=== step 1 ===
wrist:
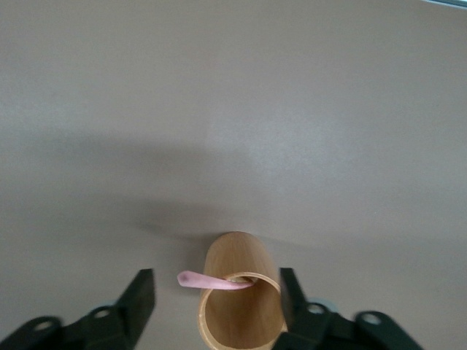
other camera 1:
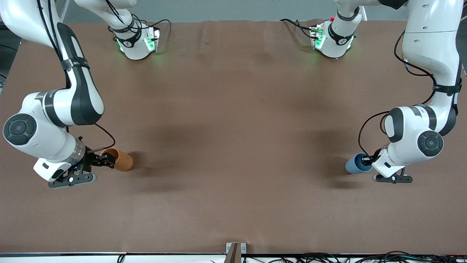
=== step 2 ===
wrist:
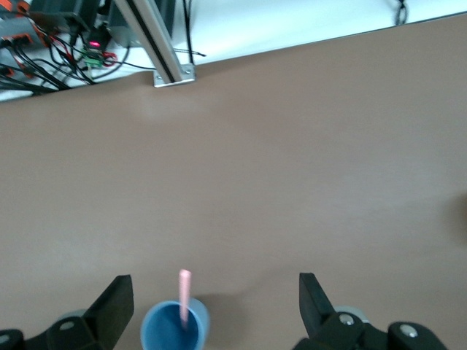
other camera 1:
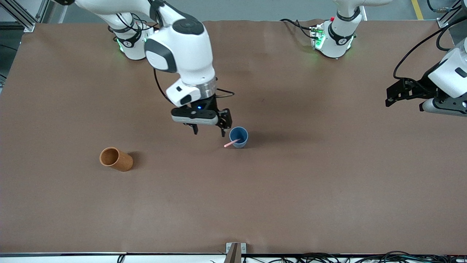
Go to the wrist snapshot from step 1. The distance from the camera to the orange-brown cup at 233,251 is 29.3 cm.
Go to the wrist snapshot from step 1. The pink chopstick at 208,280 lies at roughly 22.0 cm from the camera.
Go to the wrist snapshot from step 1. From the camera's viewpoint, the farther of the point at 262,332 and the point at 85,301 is the point at 85,301.
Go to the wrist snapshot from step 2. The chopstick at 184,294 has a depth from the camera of 34.1 cm.
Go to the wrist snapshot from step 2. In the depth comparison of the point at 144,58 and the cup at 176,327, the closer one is the cup at 176,327.
